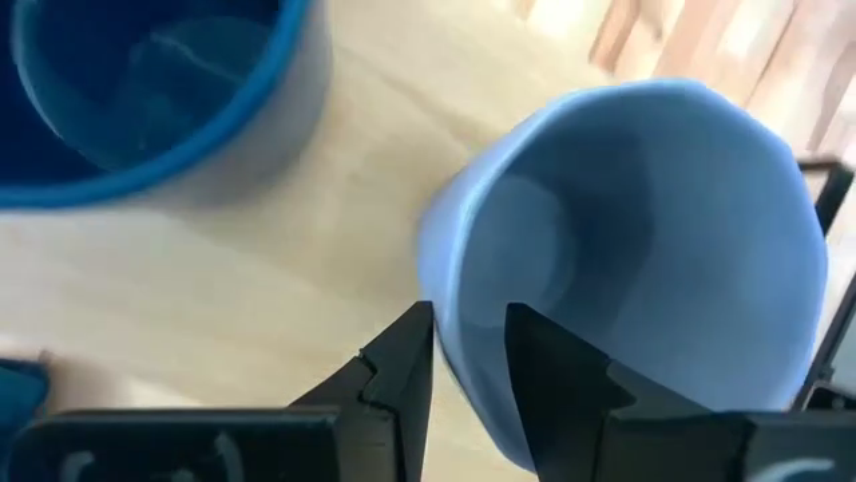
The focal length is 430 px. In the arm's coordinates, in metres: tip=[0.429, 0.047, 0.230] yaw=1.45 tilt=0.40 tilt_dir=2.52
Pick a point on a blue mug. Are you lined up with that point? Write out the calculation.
Blue mug: at (138, 79)
Where the gripper would land: (421, 290)
Offset right in the picture ≈ -0.106 m
Offset up in the picture ≈ 0.080 m
Picture right, in the arm's axes = (cos(yaw), sin(yaw)) = (cos(1.45), sin(1.45)) = (0.121, 0.993)
Picture up, in the arm's axes = (-sin(yaw), cos(yaw)) = (-0.993, 0.121)
Move = offset right × picture right + offset up × picture up = -0.106 × (0.121, 0.993) + 0.080 × (-0.993, 0.121) = (-0.092, -0.096) m
Goal = tip + move = (0.429, 0.047) + (-0.092, -0.096) = (0.337, -0.049) m
Distance to move = √((-0.092)² + (-0.096)²) = 0.133 m
Lined up (within 0.02 m)? 0.133 ≥ 0.02, so no
